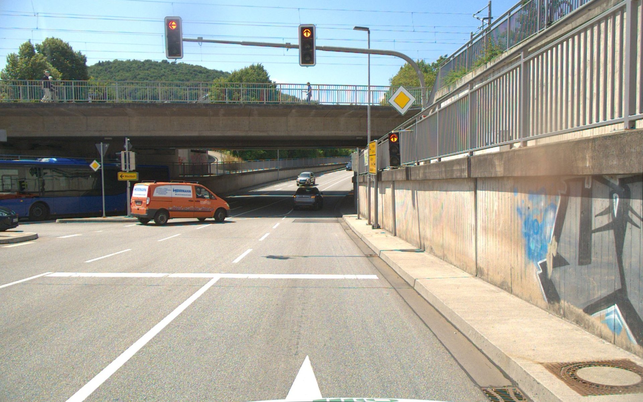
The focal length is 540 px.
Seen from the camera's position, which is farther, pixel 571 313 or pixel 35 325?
pixel 35 325

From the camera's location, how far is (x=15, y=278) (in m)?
9.90

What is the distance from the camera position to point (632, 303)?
4.82 metres

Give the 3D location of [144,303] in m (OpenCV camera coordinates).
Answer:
(-2.58, 1.42, 7.66)

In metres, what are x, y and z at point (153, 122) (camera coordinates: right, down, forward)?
(-11.03, -4.57, 34.50)

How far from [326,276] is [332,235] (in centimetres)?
1006

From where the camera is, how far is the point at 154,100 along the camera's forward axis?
116 ft

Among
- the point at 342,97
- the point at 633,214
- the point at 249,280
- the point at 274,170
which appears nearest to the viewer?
the point at 633,214

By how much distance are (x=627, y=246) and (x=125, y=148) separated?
143 feet

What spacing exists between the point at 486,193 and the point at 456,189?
167 cm

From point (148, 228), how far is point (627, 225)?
67.2ft

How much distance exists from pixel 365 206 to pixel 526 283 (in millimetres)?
22010

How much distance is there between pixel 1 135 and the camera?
31063mm

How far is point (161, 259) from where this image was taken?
12.6 metres

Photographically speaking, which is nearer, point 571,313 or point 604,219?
point 604,219

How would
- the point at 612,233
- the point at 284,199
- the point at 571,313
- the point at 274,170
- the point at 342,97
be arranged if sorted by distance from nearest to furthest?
the point at 612,233
the point at 571,313
the point at 342,97
the point at 284,199
the point at 274,170

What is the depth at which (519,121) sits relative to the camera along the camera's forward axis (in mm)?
7516

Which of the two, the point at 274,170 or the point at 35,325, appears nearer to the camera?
the point at 35,325

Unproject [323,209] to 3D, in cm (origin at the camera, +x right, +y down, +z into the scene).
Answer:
(-21, 82, 3812)

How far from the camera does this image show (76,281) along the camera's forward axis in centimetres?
963

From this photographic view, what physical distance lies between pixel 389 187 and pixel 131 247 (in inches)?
364

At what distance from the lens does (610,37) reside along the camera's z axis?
517 centimetres

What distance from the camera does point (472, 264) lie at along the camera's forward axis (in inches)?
375
